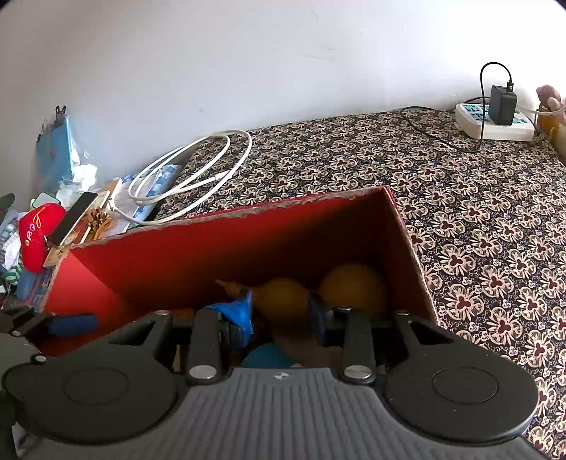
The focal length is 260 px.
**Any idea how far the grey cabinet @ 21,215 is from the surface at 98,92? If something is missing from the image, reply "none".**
none

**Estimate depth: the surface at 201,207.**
approximately 0.383 m

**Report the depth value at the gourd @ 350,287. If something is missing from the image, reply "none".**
approximately 0.175 m

